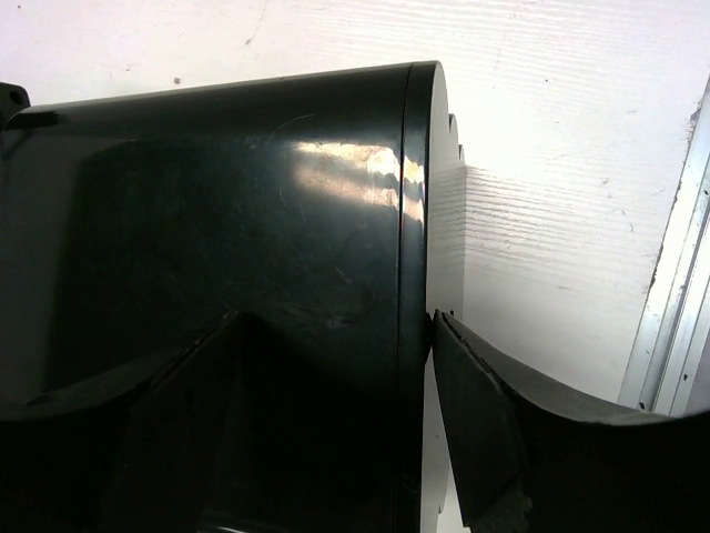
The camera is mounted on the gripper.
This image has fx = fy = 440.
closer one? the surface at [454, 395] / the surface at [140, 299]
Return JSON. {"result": "surface at [454, 395]"}
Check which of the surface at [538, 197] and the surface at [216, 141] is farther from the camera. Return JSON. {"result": "surface at [538, 197]"}
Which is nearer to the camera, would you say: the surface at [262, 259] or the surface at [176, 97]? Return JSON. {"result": "surface at [262, 259]"}
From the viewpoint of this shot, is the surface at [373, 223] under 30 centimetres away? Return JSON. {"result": true}
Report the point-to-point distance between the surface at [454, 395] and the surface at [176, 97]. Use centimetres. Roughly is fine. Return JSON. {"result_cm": 15}
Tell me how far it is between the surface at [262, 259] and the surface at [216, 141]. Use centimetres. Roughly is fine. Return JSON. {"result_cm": 4}
